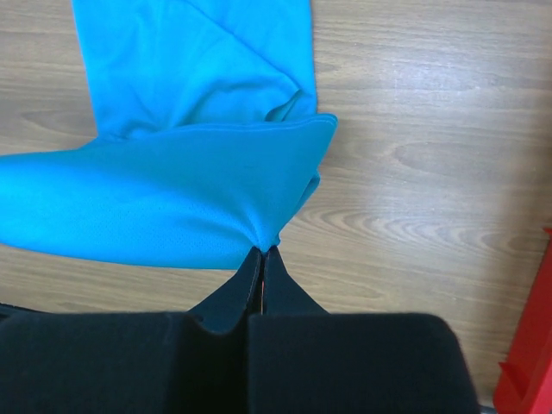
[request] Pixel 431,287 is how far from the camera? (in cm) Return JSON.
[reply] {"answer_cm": 33.4}
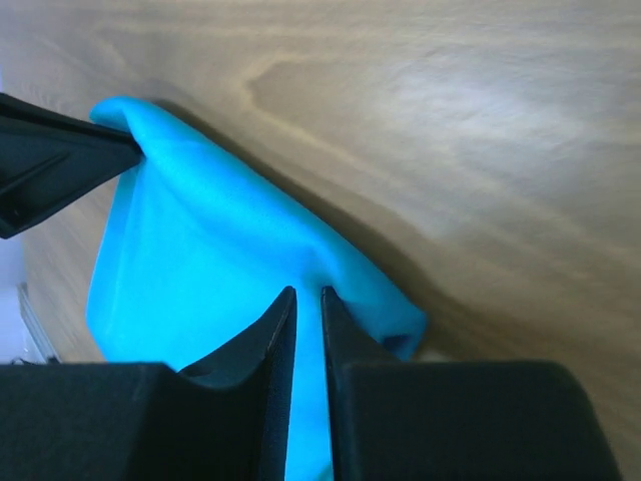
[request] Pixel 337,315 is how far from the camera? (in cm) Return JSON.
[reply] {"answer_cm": 11.1}
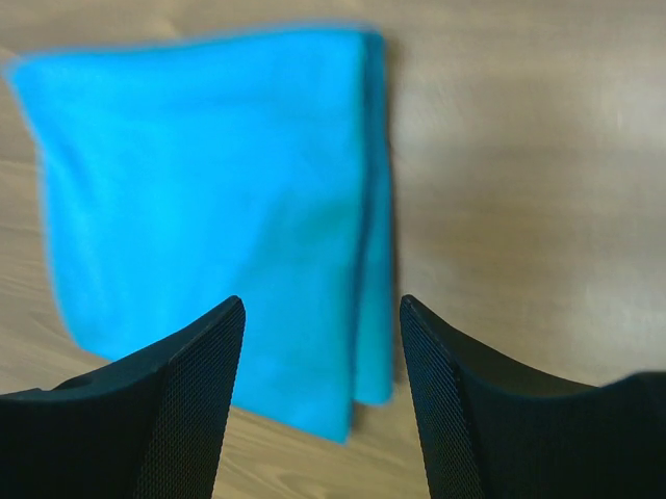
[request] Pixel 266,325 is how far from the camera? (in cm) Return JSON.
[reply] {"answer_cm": 21.8}
